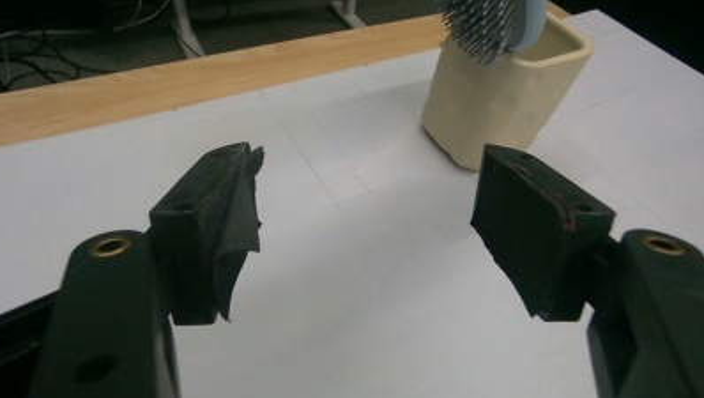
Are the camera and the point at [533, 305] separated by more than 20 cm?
no

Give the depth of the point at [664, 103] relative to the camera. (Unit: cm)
Roughly 44.1 cm from the viewpoint.

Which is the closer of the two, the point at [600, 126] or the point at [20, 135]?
The point at [20, 135] is closer.

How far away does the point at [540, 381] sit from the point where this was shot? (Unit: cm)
The point at [540, 381] sits about 23.1 cm away.

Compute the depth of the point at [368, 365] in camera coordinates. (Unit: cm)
The depth is 22.4 cm.

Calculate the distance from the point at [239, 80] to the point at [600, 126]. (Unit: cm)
Around 37.8 cm.

